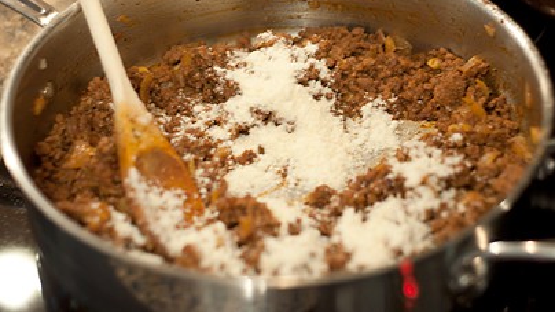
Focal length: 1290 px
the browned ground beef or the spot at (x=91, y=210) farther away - The browned ground beef
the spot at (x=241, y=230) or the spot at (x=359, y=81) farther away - The spot at (x=359, y=81)
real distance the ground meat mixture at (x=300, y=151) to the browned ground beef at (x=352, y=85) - 6.3 cm
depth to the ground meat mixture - 69.0 cm
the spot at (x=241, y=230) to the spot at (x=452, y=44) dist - 19.8 cm
